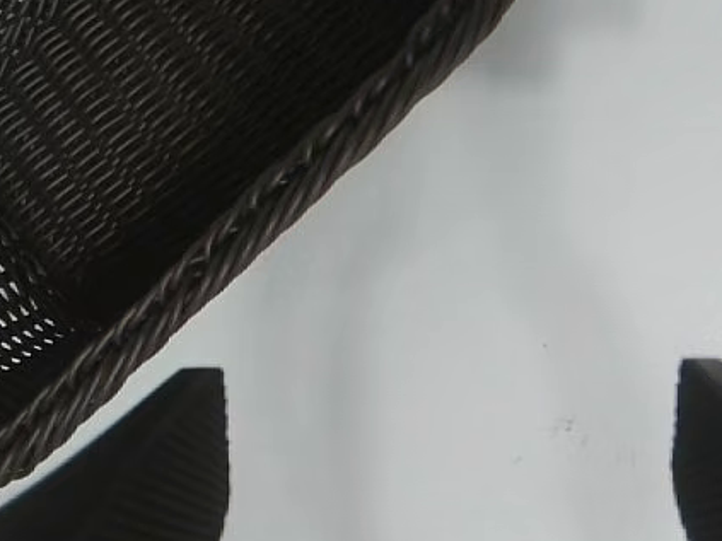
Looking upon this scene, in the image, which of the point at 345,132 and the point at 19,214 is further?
the point at 19,214

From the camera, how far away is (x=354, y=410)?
0.366 m

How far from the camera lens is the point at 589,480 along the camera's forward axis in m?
0.337

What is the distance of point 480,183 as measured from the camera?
345 mm

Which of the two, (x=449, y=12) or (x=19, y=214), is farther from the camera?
(x=19, y=214)

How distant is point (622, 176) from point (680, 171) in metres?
0.021

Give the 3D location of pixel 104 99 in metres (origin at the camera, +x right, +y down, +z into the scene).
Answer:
(-0.111, -0.075, 0.388)

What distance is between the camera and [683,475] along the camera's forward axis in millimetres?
117

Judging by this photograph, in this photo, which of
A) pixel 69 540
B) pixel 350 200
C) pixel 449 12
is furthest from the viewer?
pixel 350 200

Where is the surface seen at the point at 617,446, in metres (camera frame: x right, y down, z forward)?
(0.097, 0.067, 0.333)

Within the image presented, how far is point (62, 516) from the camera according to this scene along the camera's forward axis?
0.086 m

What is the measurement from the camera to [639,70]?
32.2 centimetres

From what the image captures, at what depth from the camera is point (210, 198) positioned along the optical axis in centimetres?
37.2

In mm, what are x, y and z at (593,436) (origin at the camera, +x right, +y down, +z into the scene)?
(89, 63, 336)

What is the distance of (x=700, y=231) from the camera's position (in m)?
0.318

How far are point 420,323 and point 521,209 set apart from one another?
0.203 feet

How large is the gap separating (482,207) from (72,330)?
0.184 meters

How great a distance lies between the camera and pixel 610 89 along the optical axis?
32.6 cm

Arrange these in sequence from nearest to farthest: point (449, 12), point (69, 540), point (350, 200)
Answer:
point (69, 540) < point (449, 12) < point (350, 200)

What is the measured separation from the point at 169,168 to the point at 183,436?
286 mm

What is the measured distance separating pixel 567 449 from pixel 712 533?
23.7 cm

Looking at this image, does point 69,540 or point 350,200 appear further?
point 350,200

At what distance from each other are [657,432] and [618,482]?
0.024m
